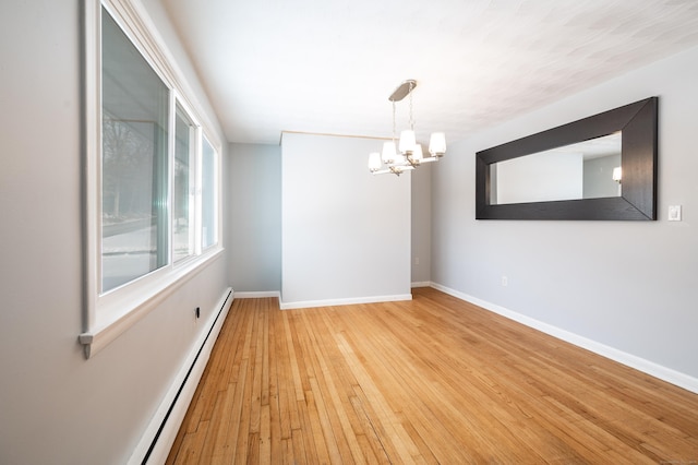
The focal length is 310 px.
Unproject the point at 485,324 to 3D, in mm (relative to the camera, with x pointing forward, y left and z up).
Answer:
(3615, -1604, -1080)

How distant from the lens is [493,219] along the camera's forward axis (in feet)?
13.5

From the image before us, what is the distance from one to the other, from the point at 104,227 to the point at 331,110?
2674mm

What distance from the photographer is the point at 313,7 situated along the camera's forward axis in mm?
1775

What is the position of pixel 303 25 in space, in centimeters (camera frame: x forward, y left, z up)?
(194, 29, 130)

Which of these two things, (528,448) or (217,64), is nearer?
(528,448)

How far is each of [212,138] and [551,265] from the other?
3.98 meters

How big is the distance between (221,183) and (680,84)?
182 inches

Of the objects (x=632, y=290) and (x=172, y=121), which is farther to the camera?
(x=632, y=290)

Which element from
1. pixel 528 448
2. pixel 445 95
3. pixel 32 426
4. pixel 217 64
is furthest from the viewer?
pixel 445 95

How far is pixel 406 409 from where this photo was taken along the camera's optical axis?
77.9 inches

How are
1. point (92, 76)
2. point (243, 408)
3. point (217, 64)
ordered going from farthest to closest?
point (217, 64) > point (243, 408) > point (92, 76)

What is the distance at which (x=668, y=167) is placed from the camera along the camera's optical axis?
93.9 inches

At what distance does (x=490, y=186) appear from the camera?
419cm

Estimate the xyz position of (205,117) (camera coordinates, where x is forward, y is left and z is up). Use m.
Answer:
(2.96, 1.37, 1.10)

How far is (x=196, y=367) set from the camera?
228 centimetres

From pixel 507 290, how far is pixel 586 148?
1832 millimetres

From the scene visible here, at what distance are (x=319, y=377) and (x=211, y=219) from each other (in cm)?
239

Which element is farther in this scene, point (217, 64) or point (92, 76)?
point (217, 64)

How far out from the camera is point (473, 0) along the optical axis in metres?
1.72

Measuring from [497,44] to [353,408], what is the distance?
2.65 m

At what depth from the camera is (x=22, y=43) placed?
2.47 feet

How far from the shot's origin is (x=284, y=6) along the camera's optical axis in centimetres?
177
